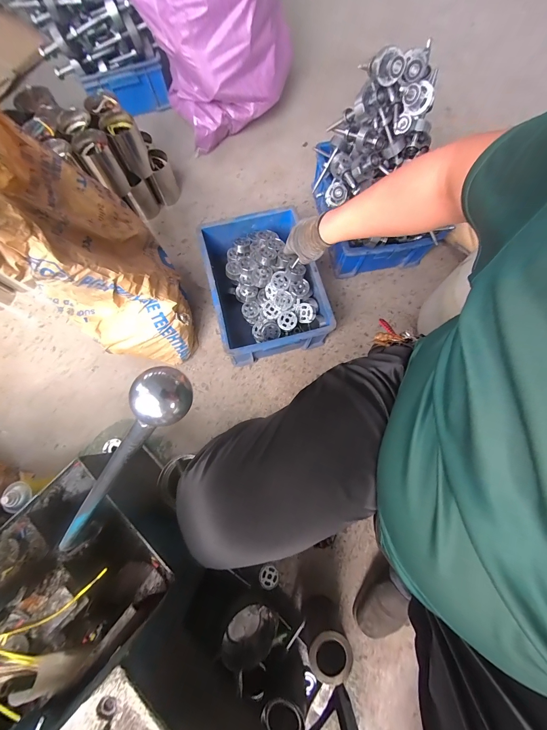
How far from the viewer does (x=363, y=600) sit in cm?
65.2

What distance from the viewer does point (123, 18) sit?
84.3cm

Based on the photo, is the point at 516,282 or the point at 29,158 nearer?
the point at 516,282

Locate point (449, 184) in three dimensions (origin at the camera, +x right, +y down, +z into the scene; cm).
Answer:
(21.8, -22.3, 34.0)

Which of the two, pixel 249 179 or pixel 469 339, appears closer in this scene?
pixel 469 339

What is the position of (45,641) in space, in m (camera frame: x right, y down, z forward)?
(-0.308, 0.374, 0.370)

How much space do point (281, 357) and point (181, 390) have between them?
708mm

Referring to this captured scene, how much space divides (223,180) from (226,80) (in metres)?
0.261

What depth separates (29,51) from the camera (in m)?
1.189

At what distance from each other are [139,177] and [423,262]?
3.086 ft

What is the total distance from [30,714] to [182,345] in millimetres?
653

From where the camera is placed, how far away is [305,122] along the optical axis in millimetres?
1082

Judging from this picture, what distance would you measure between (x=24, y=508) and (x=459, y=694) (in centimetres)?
70.7

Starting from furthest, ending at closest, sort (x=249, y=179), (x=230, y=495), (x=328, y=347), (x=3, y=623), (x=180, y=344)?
(x=249, y=179) → (x=328, y=347) → (x=180, y=344) → (x=3, y=623) → (x=230, y=495)

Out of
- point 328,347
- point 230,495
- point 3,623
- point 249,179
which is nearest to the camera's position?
point 230,495

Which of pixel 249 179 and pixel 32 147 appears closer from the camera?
pixel 32 147

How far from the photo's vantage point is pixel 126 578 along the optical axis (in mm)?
457

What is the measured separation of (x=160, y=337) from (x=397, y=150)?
72.0 centimetres

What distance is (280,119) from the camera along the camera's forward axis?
108.1cm

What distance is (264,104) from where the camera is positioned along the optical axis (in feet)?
3.240

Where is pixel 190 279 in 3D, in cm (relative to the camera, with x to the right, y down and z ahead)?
(-27.0, -27.5, 88.8)

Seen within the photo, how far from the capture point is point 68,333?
2.760 feet

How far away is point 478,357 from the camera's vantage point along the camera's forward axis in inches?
8.22
